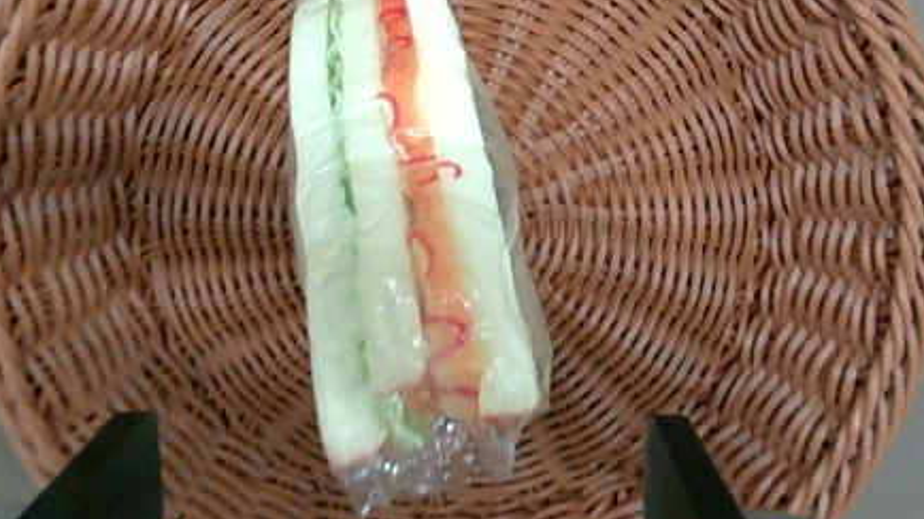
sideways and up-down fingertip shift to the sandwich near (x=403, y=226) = left 0.3 cm and up 3.3 cm
